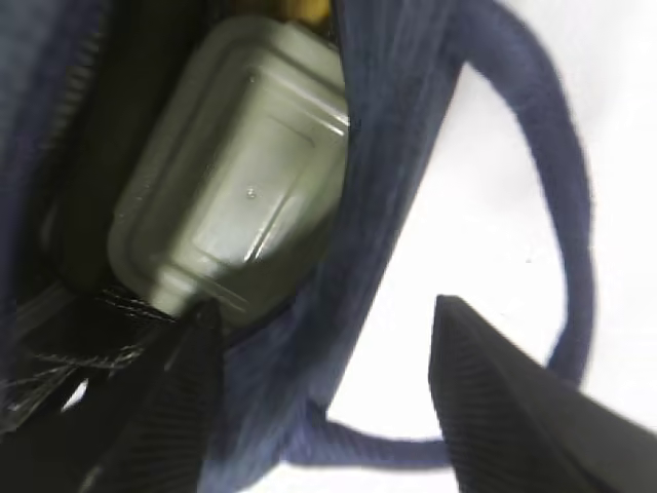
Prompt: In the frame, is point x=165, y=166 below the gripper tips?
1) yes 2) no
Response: 2

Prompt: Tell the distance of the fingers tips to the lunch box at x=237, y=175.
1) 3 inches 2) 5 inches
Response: 2

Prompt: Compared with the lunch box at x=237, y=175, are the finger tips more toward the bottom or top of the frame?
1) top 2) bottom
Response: 2

